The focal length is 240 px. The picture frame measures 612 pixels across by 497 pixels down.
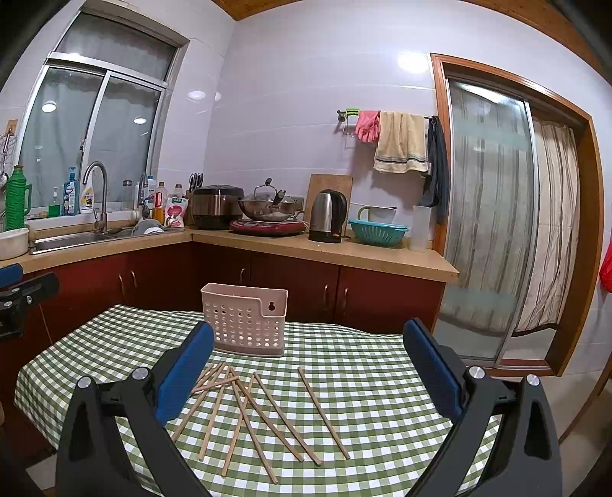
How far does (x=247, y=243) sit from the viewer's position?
0.917 meters

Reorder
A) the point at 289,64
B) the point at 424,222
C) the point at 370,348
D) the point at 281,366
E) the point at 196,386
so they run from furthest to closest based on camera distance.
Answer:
1. the point at 289,64
2. the point at 424,222
3. the point at 370,348
4. the point at 281,366
5. the point at 196,386

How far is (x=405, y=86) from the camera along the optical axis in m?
1.056

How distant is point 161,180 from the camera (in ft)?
4.413

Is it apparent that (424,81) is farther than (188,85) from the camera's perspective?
No

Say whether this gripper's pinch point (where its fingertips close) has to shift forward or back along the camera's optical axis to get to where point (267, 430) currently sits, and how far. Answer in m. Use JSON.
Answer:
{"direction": "forward", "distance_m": 0.161}

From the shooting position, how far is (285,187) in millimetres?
1442

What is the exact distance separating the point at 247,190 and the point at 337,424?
4.961 feet

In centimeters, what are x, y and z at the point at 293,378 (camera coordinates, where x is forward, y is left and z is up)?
(42.9, 2.8, -24.3)

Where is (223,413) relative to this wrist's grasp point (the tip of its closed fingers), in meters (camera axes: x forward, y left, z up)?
(0.180, 0.140, -0.221)

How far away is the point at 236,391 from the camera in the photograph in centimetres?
36.3

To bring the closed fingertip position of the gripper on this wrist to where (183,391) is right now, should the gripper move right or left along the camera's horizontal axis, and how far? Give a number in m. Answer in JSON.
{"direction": "left", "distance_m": 0.052}

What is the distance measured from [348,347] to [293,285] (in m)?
0.382

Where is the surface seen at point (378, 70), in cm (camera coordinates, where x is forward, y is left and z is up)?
(109.0, -44.7, 119.5)

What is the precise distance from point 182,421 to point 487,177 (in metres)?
1.877

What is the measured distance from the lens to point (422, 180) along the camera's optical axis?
3.735 feet

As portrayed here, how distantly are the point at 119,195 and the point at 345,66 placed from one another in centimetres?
176.2

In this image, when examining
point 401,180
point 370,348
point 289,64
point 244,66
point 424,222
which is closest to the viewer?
point 370,348

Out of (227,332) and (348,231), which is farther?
(348,231)

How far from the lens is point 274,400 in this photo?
0.361 metres

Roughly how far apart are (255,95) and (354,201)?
3.662 ft

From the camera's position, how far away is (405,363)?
0.489m

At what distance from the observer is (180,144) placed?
4.613 feet

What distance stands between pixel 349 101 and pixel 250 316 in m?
1.367

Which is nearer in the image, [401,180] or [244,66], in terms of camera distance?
[401,180]

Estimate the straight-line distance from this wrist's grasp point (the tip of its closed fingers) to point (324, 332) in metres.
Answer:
0.537

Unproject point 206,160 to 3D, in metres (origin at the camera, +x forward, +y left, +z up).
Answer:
(1.655, 0.817, 0.788)
